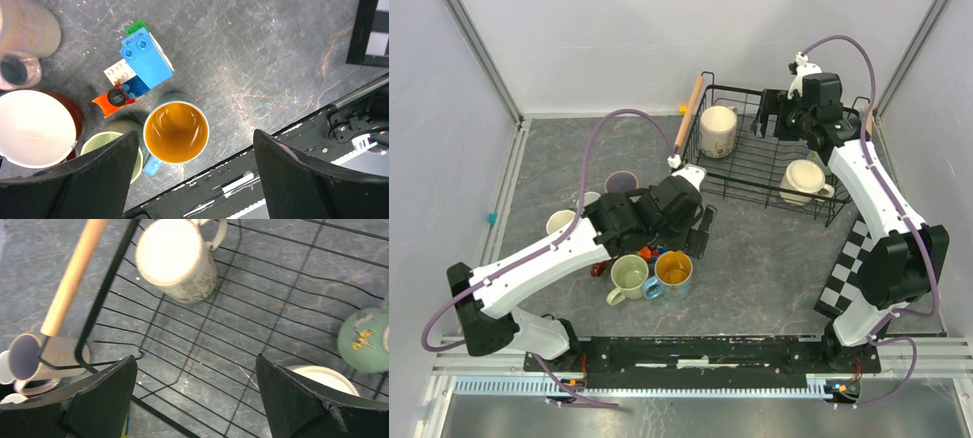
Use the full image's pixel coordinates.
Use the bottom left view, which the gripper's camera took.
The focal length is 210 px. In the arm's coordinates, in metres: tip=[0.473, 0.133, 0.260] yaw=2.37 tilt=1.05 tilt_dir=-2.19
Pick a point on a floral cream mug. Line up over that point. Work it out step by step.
Floral cream mug: pixel (174, 260)
Spot straight below the gripper: (231, 364)
Error right in the image ≈ -0.059 m
Error up in the image ≈ 0.138 m
Image right, in the arm's axes = (cos(yaw), sin(yaw)) = (cos(2.37), sin(2.37)) = (-0.717, 0.697)
Image up, in the arm's axes = (-sin(yaw), cos(yaw)) = (-0.697, -0.717)
Move = error right × image right + error up × image up = -0.059 × (-0.717, 0.697) + 0.138 × (-0.697, -0.717) = (-0.054, -0.140) m
Goal = tip + move = (0.473, 0.133) + (-0.054, -0.140) = (0.419, -0.007) m
Length of the move = √((-0.054)² + (-0.140)²) = 0.150 m
Lined up already (within 0.02 m)? 0.150 ≥ 0.02, so no
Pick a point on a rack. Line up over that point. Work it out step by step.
Rack: pixel (108, 285)
Spot straight below the gripper: (231, 364)
Error right in the image ≈ -0.157 m
Error up in the image ≈ 0.110 m
Image right, in the arm's axes = (cos(yaw), sin(yaw)) = (cos(2.37), sin(2.37)) = (-0.717, 0.697)
Image up, in the arm's axes = (-sin(yaw), cos(yaw)) = (-0.697, -0.717)
Move = error right × image right + error up × image up = -0.157 × (-0.717, 0.697) + 0.110 × (-0.697, -0.717) = (0.036, -0.188) m
Goal = tip + move = (0.473, 0.133) + (0.036, -0.188) = (0.509, -0.055) m
Length of the move = √(0.036² + (-0.188)²) = 0.191 m
Lined up already (within 0.02 m)? 0.191 ≥ 0.02, so no
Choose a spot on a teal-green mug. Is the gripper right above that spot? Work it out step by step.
Teal-green mug: pixel (377, 336)
Spot straight below the gripper: (231, 364)
Error right in the image ≈ 0.187 m
Error up in the image ≈ 0.033 m
Image right, in the arm's axes = (cos(yaw), sin(yaw)) = (cos(2.37), sin(2.37)) = (-0.717, 0.697)
Image up, in the arm's axes = (-sin(yaw), cos(yaw)) = (-0.697, -0.717)
Move = error right × image right + error up × image up = 0.187 × (-0.717, 0.697) + 0.033 × (-0.697, -0.717) = (-0.157, 0.107) m
Goal = tip + move = (0.473, 0.133) + (-0.157, 0.107) = (0.316, 0.240) m
Length of the move = √((-0.157)² + 0.107²) = 0.190 m
Lined up (within 0.02 m)? 0.190 ≥ 0.02, so no
